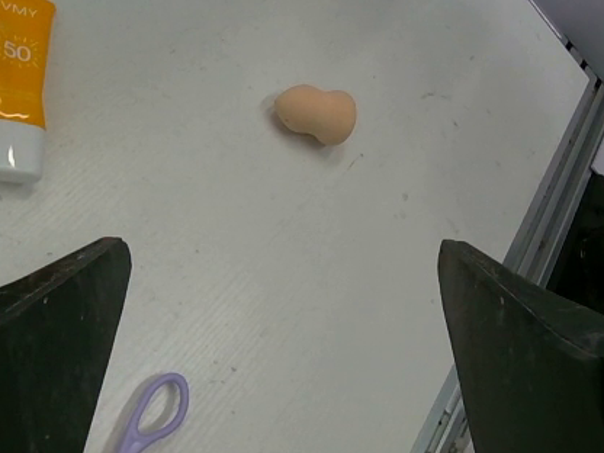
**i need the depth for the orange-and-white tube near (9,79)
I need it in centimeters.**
It's 29 cm away.

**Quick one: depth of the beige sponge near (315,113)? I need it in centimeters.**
Its depth is about 38 cm.

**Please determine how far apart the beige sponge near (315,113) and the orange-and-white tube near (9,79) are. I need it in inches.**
Best guess: 7 in.

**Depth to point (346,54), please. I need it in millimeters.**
I'd estimate 447 mm.

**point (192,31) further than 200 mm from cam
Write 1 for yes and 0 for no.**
1

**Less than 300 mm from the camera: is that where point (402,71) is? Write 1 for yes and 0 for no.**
0

